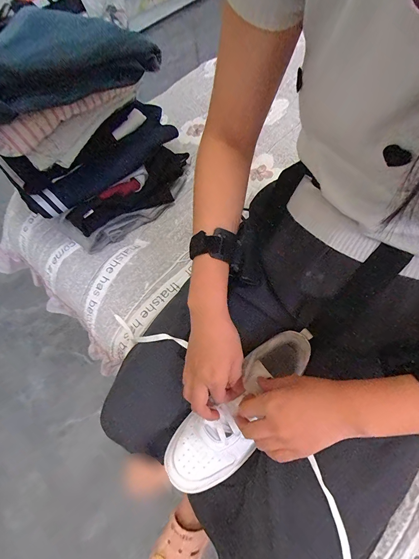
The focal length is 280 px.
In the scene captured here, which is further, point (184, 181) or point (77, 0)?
point (77, 0)

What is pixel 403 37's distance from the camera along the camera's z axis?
152 mm

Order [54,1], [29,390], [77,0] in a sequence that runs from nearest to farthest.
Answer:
[29,390]
[54,1]
[77,0]

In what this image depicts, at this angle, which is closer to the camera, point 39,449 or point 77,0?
point 39,449

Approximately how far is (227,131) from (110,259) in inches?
13.52

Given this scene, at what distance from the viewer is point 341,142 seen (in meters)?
0.229

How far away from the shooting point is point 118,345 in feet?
1.681

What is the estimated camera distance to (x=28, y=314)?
1.021m

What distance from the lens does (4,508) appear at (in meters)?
0.763

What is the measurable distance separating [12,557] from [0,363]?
20.42 inches

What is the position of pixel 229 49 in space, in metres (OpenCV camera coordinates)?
(0.019, -0.220, 0.271)

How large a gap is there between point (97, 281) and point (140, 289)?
9.0cm

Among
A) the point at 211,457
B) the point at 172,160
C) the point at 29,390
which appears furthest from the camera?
the point at 29,390

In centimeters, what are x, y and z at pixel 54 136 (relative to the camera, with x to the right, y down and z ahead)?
(-24.6, -22.6, 44.8)

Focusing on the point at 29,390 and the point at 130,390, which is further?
the point at 29,390

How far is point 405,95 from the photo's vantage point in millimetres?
169

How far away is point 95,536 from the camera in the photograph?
714 millimetres

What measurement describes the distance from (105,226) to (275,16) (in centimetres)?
42.9

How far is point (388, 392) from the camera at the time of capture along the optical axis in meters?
0.254

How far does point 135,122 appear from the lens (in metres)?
0.586

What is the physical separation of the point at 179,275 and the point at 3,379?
787 millimetres

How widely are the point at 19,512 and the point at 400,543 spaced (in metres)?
0.906

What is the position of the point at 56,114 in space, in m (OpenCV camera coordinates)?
(-0.236, -0.254, 0.436)
